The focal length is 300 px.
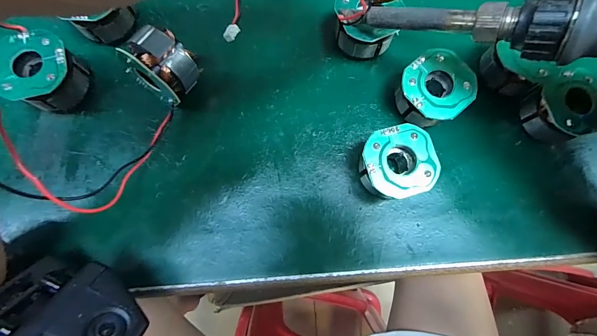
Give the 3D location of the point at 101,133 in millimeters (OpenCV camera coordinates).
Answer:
(-93, -16, 145)

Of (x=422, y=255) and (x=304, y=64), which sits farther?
(x=304, y=64)

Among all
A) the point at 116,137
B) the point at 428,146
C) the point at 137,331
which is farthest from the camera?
the point at 116,137

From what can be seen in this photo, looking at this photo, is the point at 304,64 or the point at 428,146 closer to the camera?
the point at 428,146

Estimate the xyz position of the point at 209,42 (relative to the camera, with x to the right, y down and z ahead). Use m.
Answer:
(-0.045, -0.064, 0.155)

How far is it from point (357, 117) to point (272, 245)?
0.075 meters

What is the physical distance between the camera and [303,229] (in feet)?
0.447

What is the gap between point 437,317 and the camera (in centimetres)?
35.8

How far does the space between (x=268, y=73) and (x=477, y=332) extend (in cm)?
37.3

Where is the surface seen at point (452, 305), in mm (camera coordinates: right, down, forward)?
(187, 166, 354)

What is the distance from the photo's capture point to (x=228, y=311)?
0.703 m

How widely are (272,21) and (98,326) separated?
15.1 cm

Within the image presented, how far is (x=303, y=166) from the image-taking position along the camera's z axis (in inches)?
5.66

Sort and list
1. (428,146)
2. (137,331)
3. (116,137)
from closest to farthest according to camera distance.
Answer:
(137,331), (428,146), (116,137)

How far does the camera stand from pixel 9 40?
0.421ft

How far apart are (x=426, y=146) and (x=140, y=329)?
0.125 meters

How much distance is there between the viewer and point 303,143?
14.6 centimetres

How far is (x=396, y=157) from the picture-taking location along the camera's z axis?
13.2cm

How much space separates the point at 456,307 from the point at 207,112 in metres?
0.365

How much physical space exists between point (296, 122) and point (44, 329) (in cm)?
11.7

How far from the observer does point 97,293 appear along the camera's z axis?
96mm

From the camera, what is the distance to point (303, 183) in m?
0.142

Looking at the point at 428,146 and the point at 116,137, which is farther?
the point at 116,137
